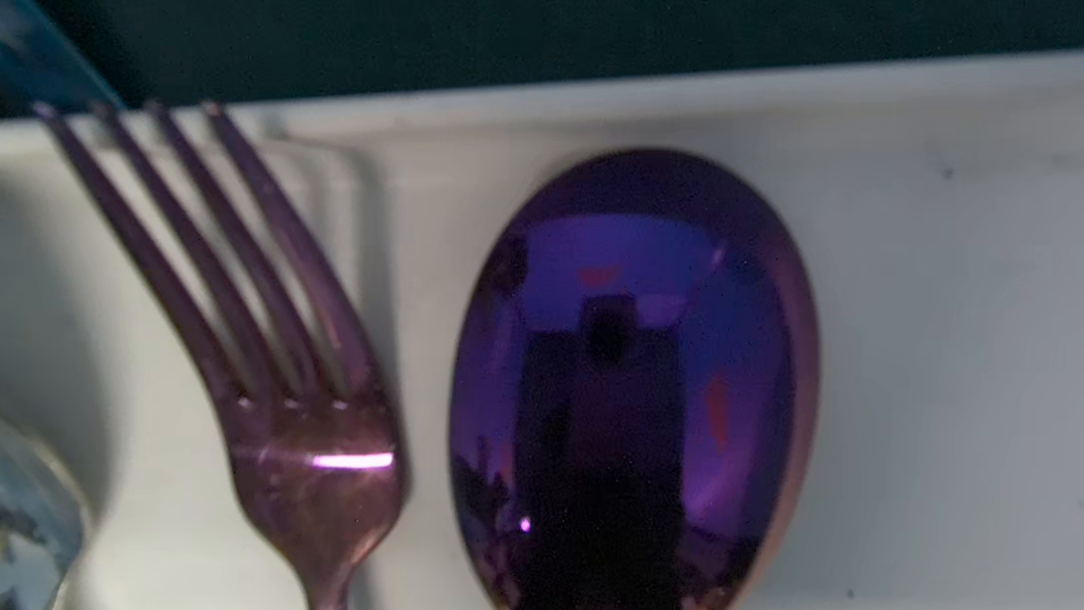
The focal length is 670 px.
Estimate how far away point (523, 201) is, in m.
0.078
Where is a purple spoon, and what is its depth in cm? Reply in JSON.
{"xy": [637, 364], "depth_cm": 7.3}
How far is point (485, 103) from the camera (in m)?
0.072
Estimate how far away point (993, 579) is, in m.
0.092
